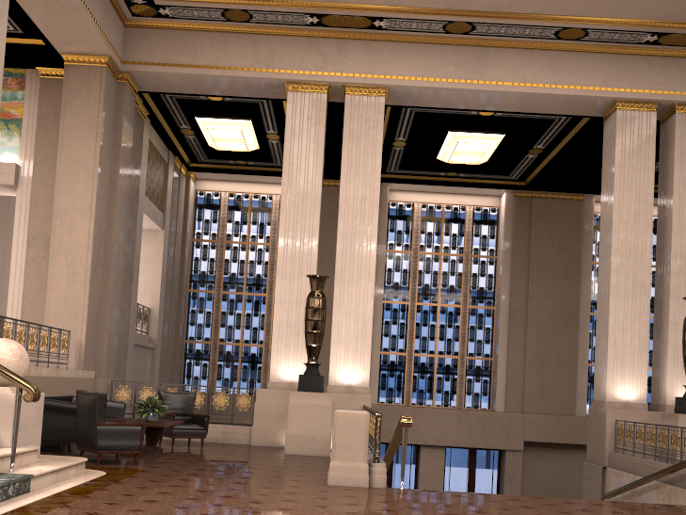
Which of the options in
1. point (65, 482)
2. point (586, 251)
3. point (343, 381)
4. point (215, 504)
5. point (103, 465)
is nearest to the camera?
point (215, 504)

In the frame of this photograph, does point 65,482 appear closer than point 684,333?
Yes

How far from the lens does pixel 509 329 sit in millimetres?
21032

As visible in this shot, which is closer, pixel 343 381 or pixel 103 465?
pixel 103 465

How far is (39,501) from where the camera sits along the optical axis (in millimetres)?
6413

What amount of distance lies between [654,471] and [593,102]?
21.9ft

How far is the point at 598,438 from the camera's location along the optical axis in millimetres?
14086

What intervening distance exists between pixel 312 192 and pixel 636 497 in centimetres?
723

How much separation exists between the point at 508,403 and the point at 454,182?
5766mm

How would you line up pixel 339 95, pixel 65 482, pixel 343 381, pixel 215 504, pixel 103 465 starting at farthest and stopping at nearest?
1. pixel 339 95
2. pixel 343 381
3. pixel 103 465
4. pixel 65 482
5. pixel 215 504

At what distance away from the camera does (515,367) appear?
20.9 meters

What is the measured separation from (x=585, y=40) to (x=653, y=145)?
7.13ft

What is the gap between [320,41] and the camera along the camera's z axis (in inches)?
585

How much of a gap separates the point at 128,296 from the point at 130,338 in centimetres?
91

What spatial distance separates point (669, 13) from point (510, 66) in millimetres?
2603

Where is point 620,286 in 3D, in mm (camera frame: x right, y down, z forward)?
(4795, 514, 14435)

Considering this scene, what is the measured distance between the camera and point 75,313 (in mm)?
13525

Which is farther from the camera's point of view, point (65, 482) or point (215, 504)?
point (65, 482)

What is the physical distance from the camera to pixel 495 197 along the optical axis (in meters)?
22.2

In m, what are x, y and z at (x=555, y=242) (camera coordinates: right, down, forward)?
(5.42, -0.37, 21.37)

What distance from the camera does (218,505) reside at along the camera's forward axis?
6790 millimetres

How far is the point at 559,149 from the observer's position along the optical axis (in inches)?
720

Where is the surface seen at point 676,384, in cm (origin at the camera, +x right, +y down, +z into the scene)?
(571, 218, 1418)
